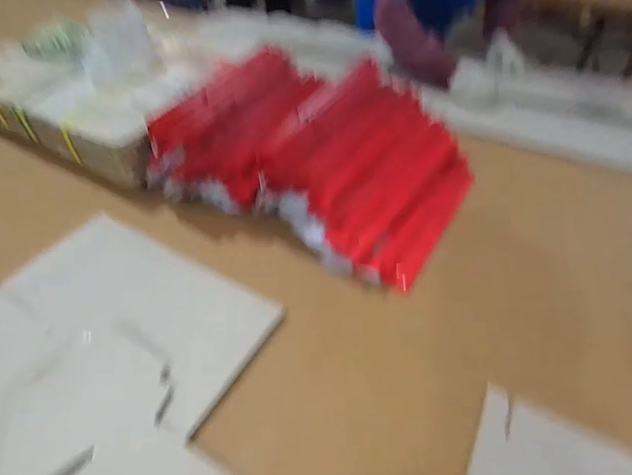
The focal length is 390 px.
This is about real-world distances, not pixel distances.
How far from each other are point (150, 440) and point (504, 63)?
3.803 ft

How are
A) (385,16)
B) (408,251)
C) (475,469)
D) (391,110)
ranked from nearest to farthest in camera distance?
1. (475,469)
2. (408,251)
3. (391,110)
4. (385,16)

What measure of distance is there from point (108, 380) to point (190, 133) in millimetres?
370

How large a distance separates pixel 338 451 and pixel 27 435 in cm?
32.2

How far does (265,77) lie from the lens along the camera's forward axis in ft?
2.392

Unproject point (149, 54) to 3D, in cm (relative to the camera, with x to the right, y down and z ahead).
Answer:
(-31.9, -34.9, 75.0)

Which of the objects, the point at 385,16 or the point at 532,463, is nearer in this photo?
the point at 532,463

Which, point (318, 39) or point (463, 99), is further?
point (318, 39)

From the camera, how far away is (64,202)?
69.5 cm

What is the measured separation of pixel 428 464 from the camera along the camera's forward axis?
43.0 centimetres

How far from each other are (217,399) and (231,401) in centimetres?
1.6

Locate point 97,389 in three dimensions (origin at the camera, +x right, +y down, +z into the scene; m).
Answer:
(-0.244, 0.170, 0.437)

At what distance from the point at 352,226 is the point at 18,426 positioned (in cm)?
44.7

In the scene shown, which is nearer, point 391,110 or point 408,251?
point 408,251

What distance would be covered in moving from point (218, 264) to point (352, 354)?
0.254 metres

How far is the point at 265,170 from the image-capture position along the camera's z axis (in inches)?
22.06

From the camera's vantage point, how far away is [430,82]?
38.23 inches

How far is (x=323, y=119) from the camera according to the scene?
2.048 ft

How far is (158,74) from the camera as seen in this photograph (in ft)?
2.440

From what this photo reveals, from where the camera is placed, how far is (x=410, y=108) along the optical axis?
0.741 meters

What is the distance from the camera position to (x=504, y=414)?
47.2 centimetres

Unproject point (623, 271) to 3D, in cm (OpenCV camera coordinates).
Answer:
(48.5, 5.4, 61.9)

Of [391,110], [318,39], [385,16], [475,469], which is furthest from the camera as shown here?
[318,39]
